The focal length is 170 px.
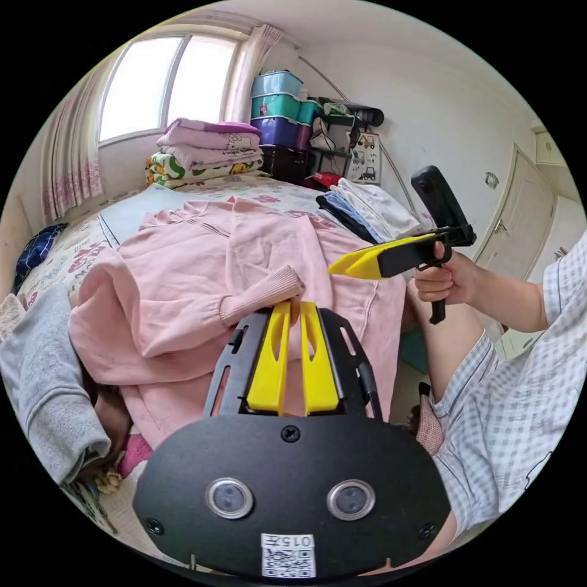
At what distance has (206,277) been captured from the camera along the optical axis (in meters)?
0.344

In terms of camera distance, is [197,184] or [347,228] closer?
[347,228]

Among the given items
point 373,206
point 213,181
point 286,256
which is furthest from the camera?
point 213,181

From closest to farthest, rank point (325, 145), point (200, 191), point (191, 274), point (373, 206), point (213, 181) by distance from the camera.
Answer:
point (191, 274) → point (373, 206) → point (200, 191) → point (213, 181) → point (325, 145)

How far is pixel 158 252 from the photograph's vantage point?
1.221 feet

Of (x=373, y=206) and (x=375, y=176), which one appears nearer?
(x=373, y=206)

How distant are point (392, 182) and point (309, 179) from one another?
1.241 metres

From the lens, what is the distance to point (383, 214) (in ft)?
2.245

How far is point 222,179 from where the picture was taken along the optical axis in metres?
1.244

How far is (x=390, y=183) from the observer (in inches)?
77.48

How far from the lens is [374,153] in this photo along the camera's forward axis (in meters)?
1.775

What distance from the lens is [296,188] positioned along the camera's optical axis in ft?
4.419

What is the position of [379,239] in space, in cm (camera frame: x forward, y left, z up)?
(68.4, -37.4, 26.9)

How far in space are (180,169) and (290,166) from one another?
5.139ft

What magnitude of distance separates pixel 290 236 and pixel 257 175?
5.089ft

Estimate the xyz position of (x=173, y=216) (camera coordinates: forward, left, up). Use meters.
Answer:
(0.533, 0.482, 0.332)

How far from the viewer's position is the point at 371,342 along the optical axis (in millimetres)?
310

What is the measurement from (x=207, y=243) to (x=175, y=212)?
0.343 metres

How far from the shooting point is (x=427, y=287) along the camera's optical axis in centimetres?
17.2

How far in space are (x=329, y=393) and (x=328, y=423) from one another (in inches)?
0.67

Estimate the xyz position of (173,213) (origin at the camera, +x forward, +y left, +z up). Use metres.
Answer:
(0.544, 0.496, 0.354)

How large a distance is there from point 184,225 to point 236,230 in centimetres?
21.6
